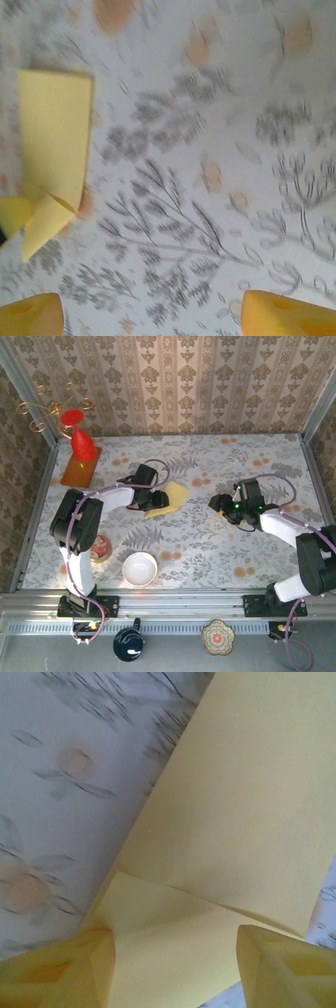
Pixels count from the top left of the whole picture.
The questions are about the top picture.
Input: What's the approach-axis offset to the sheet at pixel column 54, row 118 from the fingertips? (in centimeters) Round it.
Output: 18cm
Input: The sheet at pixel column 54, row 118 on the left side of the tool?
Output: yes
